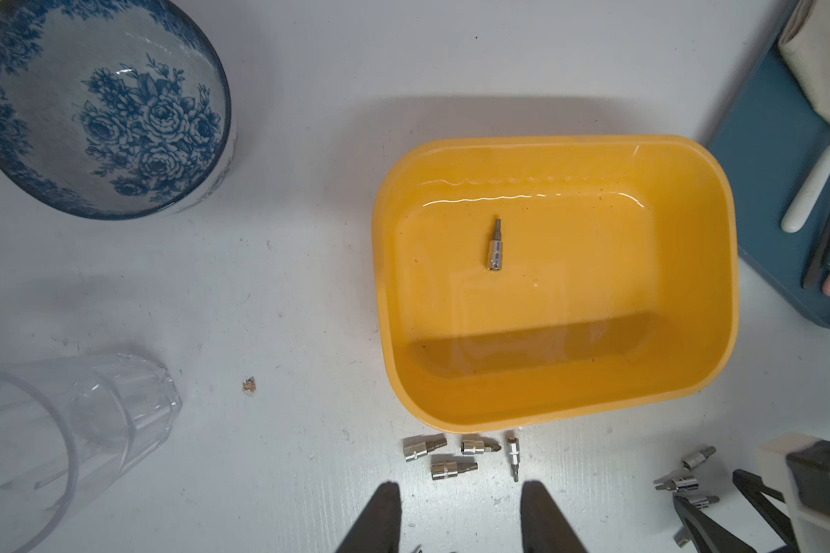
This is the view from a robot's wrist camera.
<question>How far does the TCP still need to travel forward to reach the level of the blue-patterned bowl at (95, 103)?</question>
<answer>16.7 centimeters</answer>
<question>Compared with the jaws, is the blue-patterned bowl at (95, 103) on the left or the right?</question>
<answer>Left</answer>
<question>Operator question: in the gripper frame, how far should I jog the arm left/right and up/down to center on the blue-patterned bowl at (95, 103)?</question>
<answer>20.4 centimeters to the left, 9.2 centimeters up</answer>
